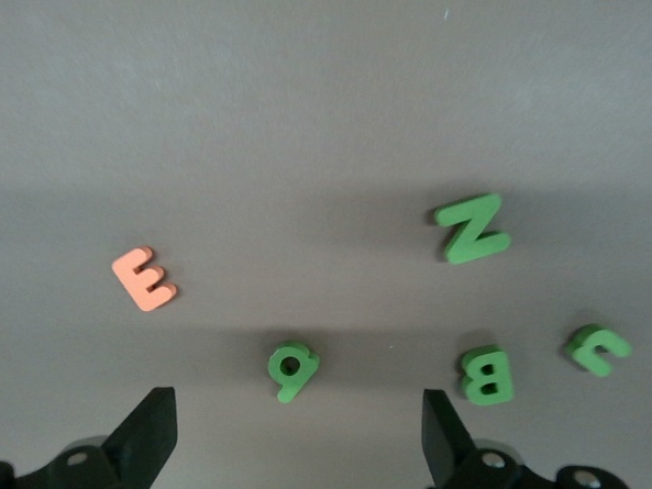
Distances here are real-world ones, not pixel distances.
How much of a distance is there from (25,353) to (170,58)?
184 mm

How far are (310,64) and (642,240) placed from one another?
0.631 feet

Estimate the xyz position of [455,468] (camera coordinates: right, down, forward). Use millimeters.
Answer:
(35, 60, 111)

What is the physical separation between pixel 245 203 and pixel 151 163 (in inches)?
2.04

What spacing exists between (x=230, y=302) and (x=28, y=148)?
0.13m

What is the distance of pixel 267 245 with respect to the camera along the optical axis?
0.736ft

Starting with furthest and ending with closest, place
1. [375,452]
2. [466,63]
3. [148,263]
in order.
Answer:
[375,452]
[148,263]
[466,63]

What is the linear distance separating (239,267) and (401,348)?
0.328 ft

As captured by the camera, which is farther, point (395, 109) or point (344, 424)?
point (344, 424)

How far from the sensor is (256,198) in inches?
8.63

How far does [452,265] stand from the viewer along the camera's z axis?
225 millimetres

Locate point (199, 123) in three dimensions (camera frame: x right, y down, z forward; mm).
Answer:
(-63, -60, 212)

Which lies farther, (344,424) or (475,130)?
(344,424)

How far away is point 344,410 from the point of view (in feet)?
0.80

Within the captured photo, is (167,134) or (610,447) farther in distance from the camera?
(610,447)

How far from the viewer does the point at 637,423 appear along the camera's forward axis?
243 mm

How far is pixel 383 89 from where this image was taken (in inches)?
8.14

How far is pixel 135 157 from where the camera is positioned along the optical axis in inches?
8.50

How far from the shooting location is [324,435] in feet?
0.81

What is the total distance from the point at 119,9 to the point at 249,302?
15.6cm

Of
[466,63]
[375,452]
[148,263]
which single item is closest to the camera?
[466,63]

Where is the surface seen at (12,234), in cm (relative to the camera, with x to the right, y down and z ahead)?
(-16.7, -0.5, 22.6)

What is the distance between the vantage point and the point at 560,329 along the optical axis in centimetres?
23.2
